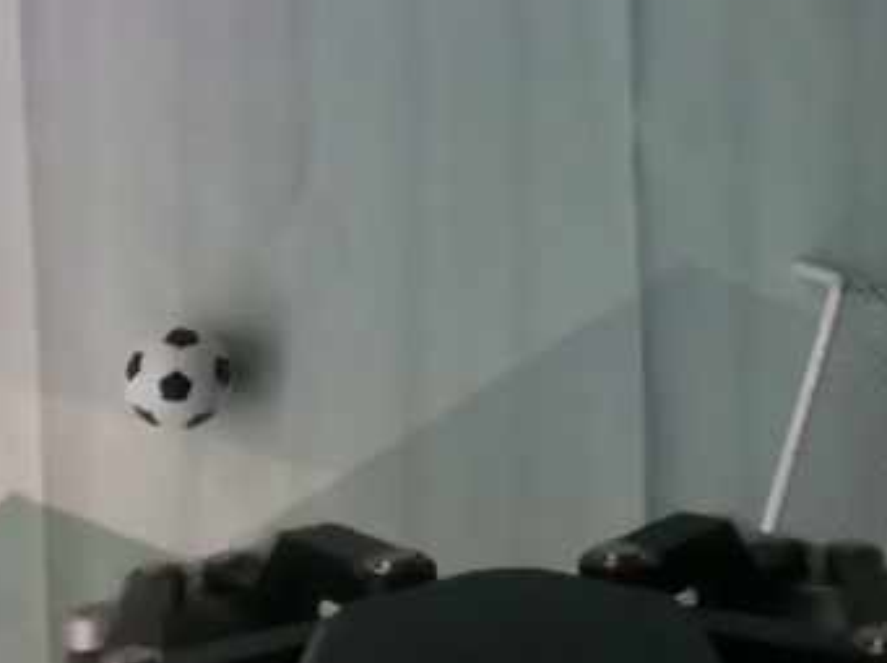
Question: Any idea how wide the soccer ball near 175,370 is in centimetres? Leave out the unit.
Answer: 3.4

